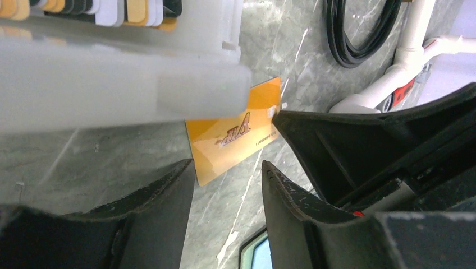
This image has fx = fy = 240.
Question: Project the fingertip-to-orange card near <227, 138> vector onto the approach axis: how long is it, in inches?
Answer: 0.9 in.

